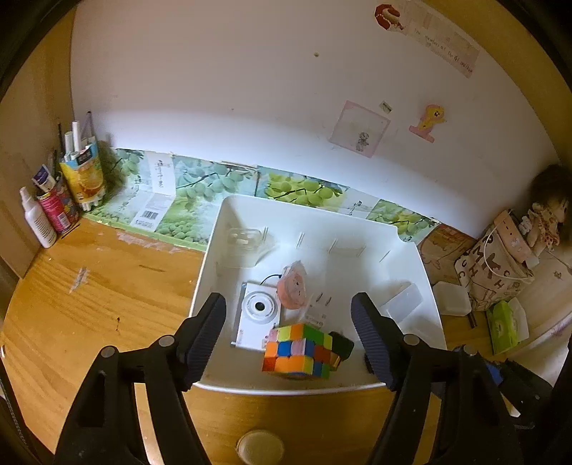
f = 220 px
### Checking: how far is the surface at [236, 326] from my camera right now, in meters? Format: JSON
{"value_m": 0.249}

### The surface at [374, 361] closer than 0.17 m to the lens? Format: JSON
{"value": true}

